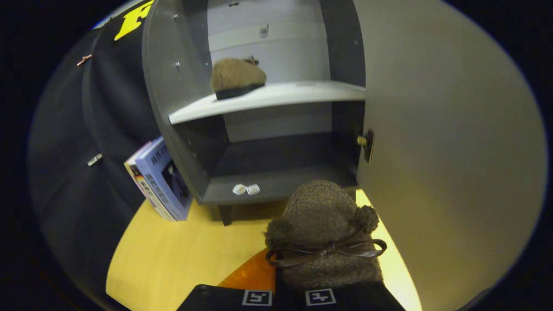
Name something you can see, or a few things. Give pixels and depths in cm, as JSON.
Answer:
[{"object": "shelf", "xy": [285, 95], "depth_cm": 23.4}, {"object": "open cabinet", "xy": [176, 74], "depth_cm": 26.2}]

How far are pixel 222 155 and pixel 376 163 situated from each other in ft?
1.343

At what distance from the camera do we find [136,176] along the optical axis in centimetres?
35.0

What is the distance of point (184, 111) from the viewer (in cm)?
25.0

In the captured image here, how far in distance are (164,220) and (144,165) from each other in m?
0.239

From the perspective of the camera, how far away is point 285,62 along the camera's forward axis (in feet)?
1.489

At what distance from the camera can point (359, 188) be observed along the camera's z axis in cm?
30.7

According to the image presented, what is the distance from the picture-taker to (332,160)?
404mm

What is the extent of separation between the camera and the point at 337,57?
363 mm

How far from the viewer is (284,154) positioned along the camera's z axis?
0.463 metres

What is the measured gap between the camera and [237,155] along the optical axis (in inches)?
19.79

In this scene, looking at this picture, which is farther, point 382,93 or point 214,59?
point 214,59

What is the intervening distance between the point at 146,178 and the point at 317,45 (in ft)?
1.983

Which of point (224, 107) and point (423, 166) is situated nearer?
point (423, 166)

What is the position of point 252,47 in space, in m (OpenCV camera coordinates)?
(-0.075, -0.356, 0.426)

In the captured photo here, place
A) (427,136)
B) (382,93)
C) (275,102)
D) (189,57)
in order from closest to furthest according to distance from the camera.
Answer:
(427,136) < (382,93) < (275,102) < (189,57)

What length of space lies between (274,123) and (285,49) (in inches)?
10.64

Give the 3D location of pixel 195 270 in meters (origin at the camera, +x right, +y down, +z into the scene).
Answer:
(-0.190, 0.285, 0.291)
